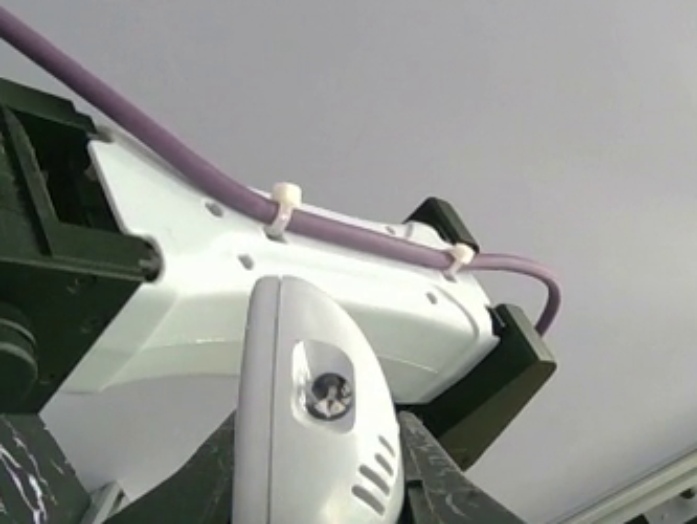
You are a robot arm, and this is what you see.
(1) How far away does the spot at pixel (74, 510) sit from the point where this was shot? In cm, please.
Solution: ~74.5 centimeters
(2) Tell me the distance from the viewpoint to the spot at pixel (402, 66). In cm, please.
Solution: ~84.6 centimeters
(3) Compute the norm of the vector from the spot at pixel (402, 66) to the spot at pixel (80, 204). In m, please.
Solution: ~0.683 meters
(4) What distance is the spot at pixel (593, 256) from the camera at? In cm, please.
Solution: ~88.9 centimeters
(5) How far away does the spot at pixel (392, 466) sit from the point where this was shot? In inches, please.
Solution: ~3.6 inches
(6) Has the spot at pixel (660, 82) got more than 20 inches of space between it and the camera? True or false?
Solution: True
